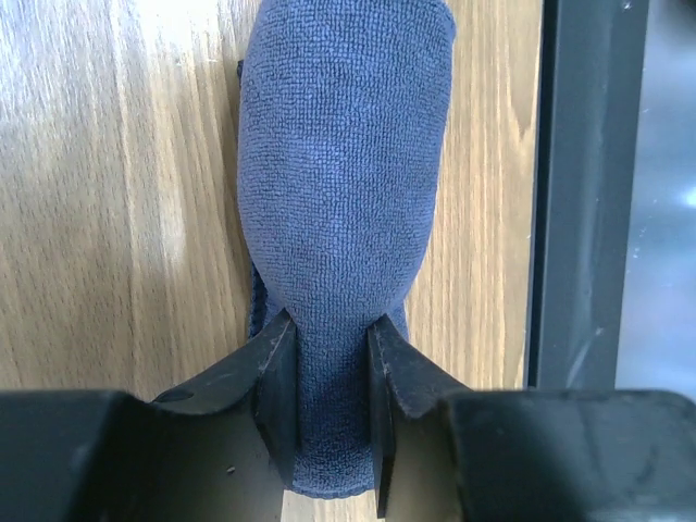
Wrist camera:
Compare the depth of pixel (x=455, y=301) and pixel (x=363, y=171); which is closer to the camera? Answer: pixel (x=363, y=171)
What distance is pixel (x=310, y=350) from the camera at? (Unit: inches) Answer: 4.7 inches
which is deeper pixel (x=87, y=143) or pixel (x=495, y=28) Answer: pixel (x=495, y=28)
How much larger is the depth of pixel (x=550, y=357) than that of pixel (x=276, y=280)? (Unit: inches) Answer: 7.3 inches
